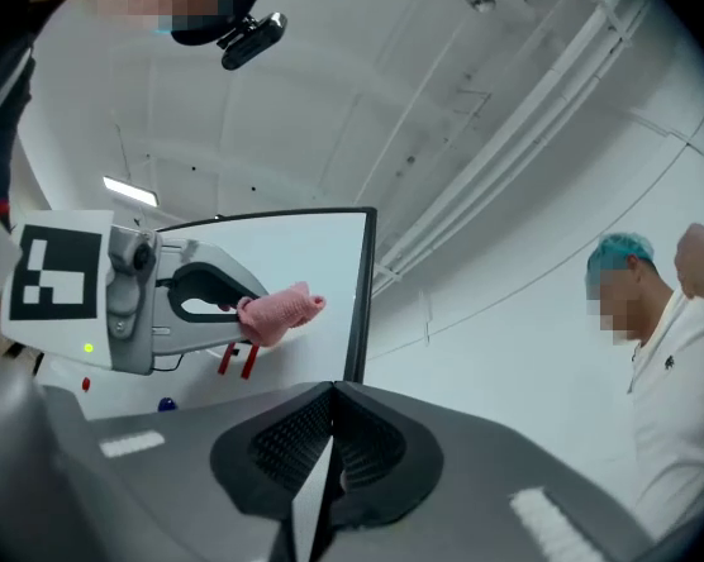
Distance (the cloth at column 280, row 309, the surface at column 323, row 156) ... 2.4 meters
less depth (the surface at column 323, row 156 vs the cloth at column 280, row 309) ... the cloth at column 280, row 309
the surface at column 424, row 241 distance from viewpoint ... 1.6 meters
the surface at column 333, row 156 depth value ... 2.0 meters
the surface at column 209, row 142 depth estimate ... 1.8 meters
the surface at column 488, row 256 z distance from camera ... 1.4 meters
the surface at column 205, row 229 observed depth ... 0.4 meters
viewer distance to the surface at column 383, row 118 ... 1.7 meters
